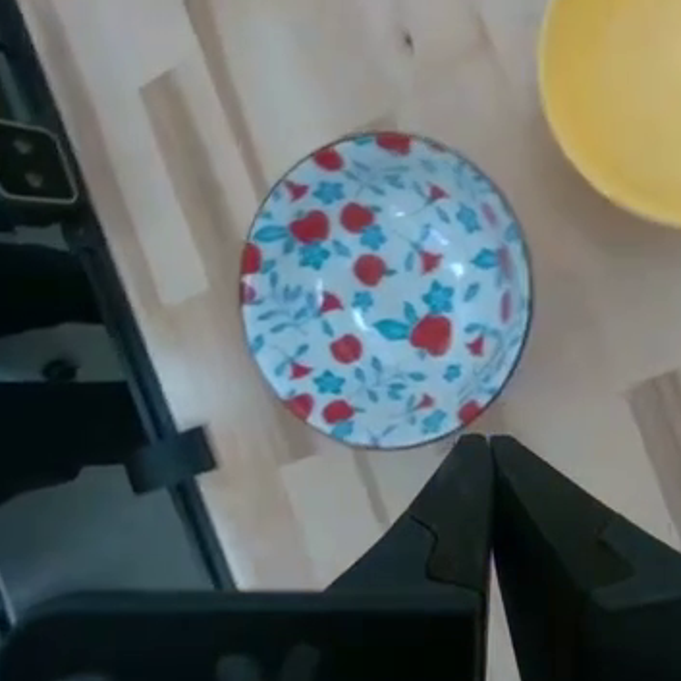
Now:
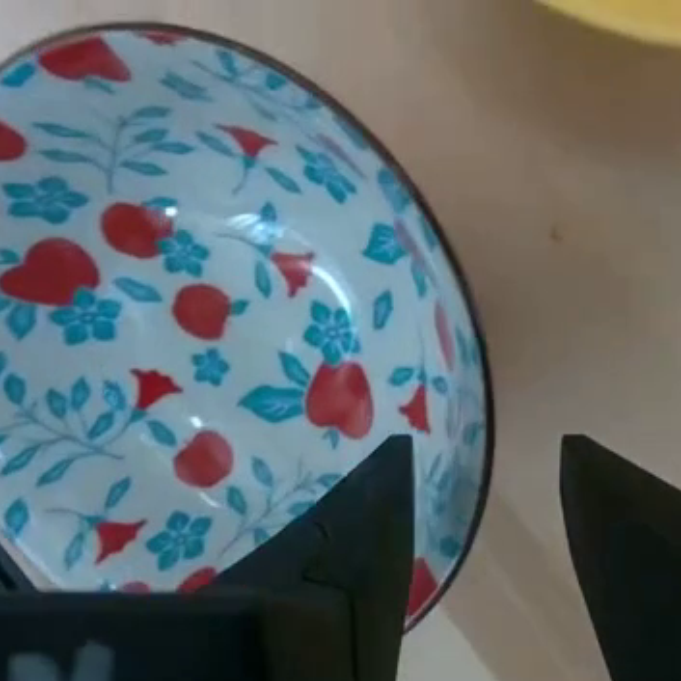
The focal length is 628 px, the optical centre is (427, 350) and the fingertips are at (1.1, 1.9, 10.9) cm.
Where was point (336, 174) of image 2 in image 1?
[474, 219]
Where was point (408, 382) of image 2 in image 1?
[474, 332]
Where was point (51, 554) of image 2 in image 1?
[269, 366]
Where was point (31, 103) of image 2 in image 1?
[358, 152]
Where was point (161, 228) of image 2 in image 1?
[367, 220]
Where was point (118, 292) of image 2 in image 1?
[331, 246]
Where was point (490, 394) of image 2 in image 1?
[523, 344]
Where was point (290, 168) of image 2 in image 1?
[449, 210]
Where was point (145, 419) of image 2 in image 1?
[321, 318]
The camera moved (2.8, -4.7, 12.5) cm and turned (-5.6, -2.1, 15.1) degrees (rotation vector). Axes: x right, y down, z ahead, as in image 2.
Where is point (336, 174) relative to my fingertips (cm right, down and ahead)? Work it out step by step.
Match in image 1: (474, 219)
Lens distortion: small
With the camera's turn undone = (474, 219) rotated by (5.6, 2.1, -15.1) degrees = (453, 143)
Parallax in x = 453 - 336 = 117 px
Pixels from centre = 453 - 427 = 26 px
Depth = (focal length * move right - pixels from centre * move ahead) / parallax = (628 * 2.8 - 26 * 12.5) / 117 = (1758.4 - 325) / 117 = 1433.4 / 117 = 12.3 cm
Right of the camera = (x - centre x) * depth / focal length = (336 - 427) * 12.3 / 628 = -1.8 cm
Down from the camera = (y - centre y) * depth / focal length = (174 - 350) * 12.3 / 628 = -3.4 cm
Offset = (right, down, depth) - fingertips = (-1.8, -3.4, 12.3) - (1.1, 1.9, 10.9) = (-2.9, -5.3, 1.4) cm
Between the fingers? no
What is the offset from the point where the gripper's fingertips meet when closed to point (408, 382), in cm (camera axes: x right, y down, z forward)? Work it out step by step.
Match in image 1: (474, 332)
Lens distortion: small
With the camera's turn undone = (474, 332) rotated by (5.6, 2.1, -15.1) degrees = (483, 256)
Parallax in y = 256 - 382 = -126 px
Pixels from centre = 256 - 350 = -94 px
Depth = (focal length * move down - pixels from centre * move ahead) / parallax = (628 * (-4.7) - (-94) * 12.5) / (-126) = (-2951.6 - (-1175)) / (-126) = -1776.6 / (-126) = 14.1 cm
Right of the camera = (x - centre x) * depth / focal length = (408 - 427) * 14.1 / 628 = -0.4 cm
Down from the camera = (y - centre y) * depth / focal length = (382 - 350) * 14.1 / 628 = 0.7 cm
Offset = (right, down, depth) - fingertips = (-0.4, 0.7, 14.1) - (1.1, 1.9, 10.9) = (-1.5, -1.2, 3.2) cm
Between the fingers? no
